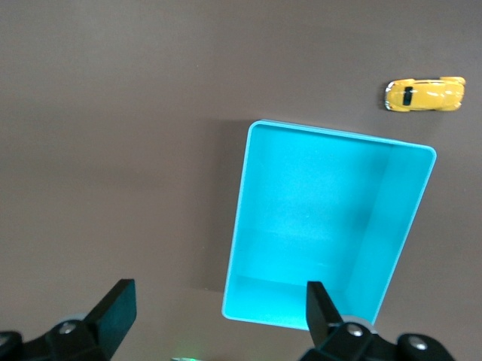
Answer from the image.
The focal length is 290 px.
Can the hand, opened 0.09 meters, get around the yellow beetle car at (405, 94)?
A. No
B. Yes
B
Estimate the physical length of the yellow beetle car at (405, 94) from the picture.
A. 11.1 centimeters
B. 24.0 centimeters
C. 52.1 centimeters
A
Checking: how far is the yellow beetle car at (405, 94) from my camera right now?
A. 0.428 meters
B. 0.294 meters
A
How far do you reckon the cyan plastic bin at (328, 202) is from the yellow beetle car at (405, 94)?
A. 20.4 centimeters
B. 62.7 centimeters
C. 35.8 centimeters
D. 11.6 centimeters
A
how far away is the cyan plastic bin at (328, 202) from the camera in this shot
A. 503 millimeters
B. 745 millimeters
A
